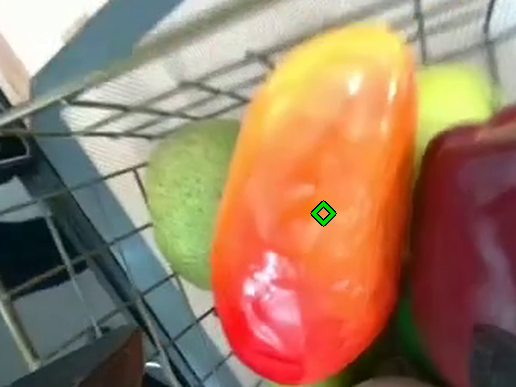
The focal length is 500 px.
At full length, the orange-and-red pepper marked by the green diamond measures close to 10.8 centimeters.
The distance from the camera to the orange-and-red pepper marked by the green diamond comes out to 13.4 centimeters.
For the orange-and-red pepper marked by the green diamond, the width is 5.4 centimeters.
